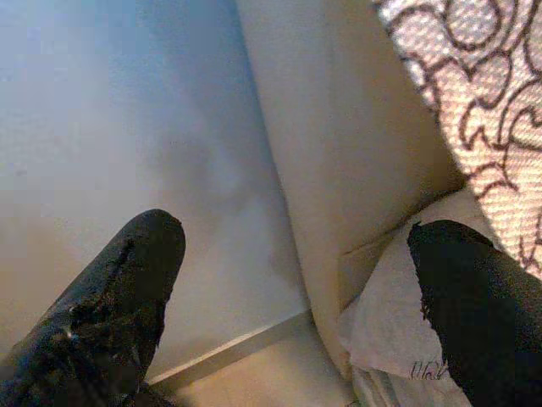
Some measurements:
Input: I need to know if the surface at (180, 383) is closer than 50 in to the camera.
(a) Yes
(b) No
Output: (a) Yes
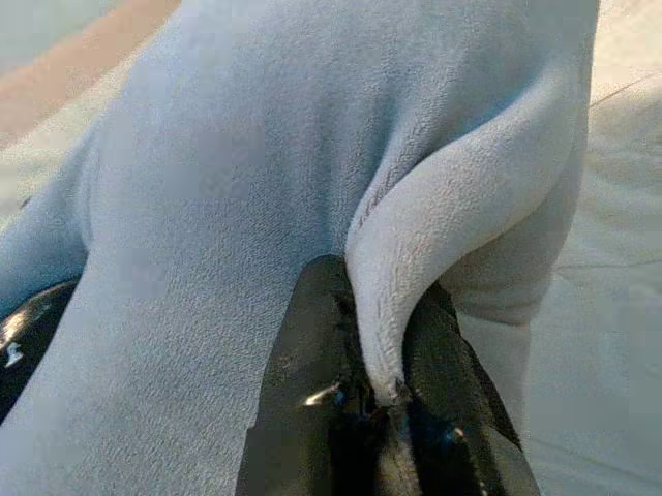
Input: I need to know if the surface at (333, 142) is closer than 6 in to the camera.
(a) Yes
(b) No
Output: (a) Yes
